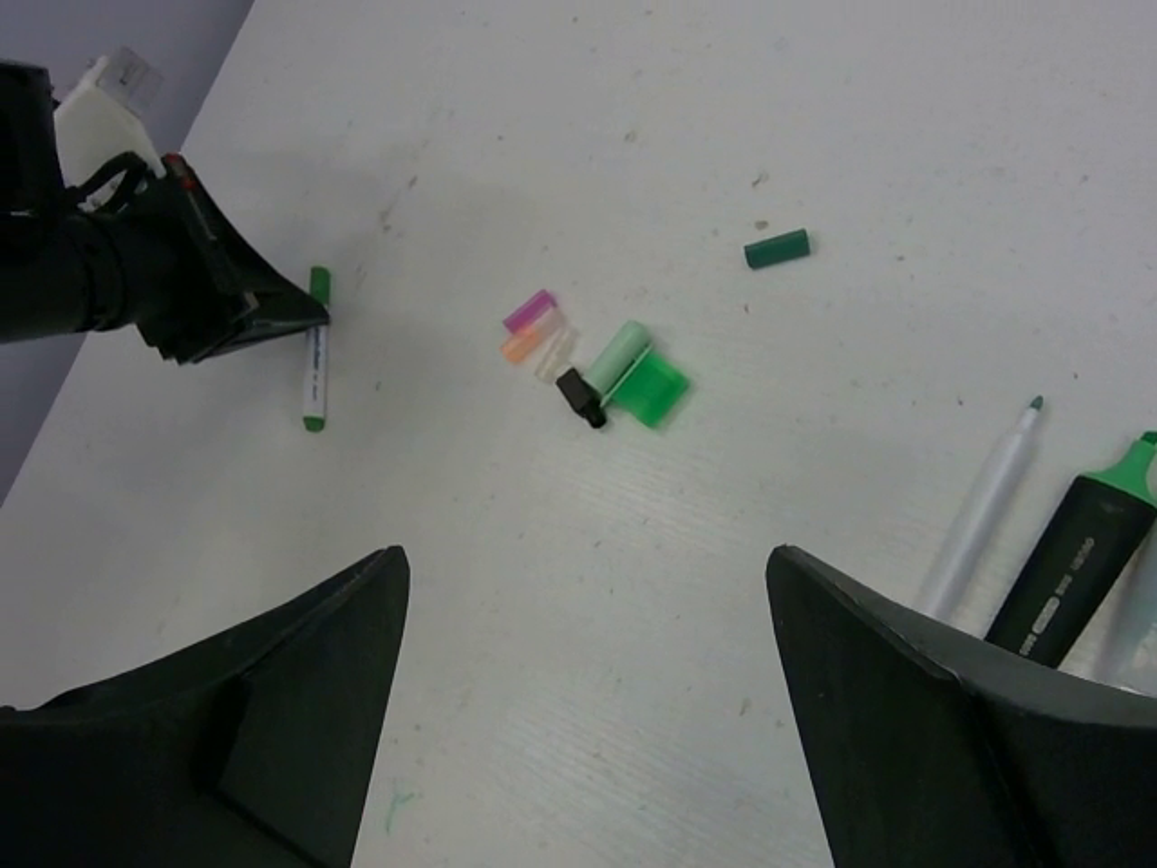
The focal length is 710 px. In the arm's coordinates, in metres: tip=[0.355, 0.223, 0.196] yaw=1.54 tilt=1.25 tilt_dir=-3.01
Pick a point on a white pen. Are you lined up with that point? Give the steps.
White pen: at (995, 487)
Going straight down, the gripper lands at: (774, 613)
Offset right in the image ≈ 0.092 m
Offset up in the image ≈ 0.046 m
Image right, in the arm's axes = (cos(yaw), sin(yaw)) = (cos(1.54), sin(1.54)) = (0.031, 1.000)
Image up, in the arm's axes = (-sin(yaw), cos(yaw)) = (-1.000, 0.031)
Move = offset right × image right + offset up × image up = 0.092 × (0.031, 1.000) + 0.046 × (-1.000, 0.031) = (-0.043, 0.093) m
Goal = tip + move = (0.355, 0.223) + (-0.043, 0.093) = (0.312, 0.316) m
Distance to move = √((-0.043)² + 0.093²) = 0.102 m
Lined up (within 0.02 m)? 0.102 ≥ 0.02, so no
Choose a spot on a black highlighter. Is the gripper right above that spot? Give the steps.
Black highlighter: at (1103, 519)
Going straight down, the gripper lands at: (774, 613)
Offset right in the image ≈ 0.122 m
Offset up in the image ≈ 0.026 m
Image right, in the arm's axes = (cos(yaw), sin(yaw)) = (cos(1.54), sin(1.54)) = (0.031, 1.000)
Image up, in the arm's axes = (-sin(yaw), cos(yaw)) = (-1.000, 0.031)
Move = offset right × image right + offset up × image up = 0.122 × (0.031, 1.000) + 0.026 × (-1.000, 0.031) = (-0.022, 0.123) m
Goal = tip + move = (0.355, 0.223) + (-0.022, 0.123) = (0.333, 0.346) m
Distance to move = √((-0.022)² + 0.123²) = 0.125 m
Lined up (within 0.02 m)? 0.125 ≥ 0.02, so no
